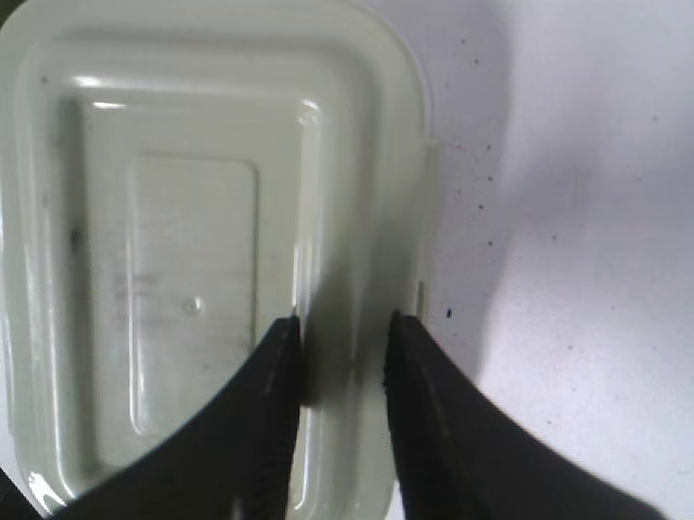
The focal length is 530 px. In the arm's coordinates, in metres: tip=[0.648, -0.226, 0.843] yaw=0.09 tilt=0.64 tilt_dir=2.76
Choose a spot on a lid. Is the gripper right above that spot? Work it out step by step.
Lid: pixel (185, 261)
Where the gripper would land: (344, 351)
Offset right in the image ≈ -0.037 m
Offset up in the image ≈ 0.019 m
Image right, in the arm's axes = (cos(yaw), sin(yaw)) = (cos(0.09), sin(0.09)) = (0.996, 0.090)
Image up, in the arm's axes = (-sin(yaw), cos(yaw)) = (-0.090, 0.996)
Move = offset right × image right + offset up × image up = -0.037 × (0.996, 0.090) + 0.019 × (-0.090, 0.996) = (-0.039, 0.016) m
Target = tip + move = (0.648, -0.226) + (-0.039, 0.016) = (0.609, -0.210) m
Length of the move = √((-0.039)² + 0.016²) = 0.042 m
Lined up (within 0.02 m)? 0.042 ≥ 0.02, so no
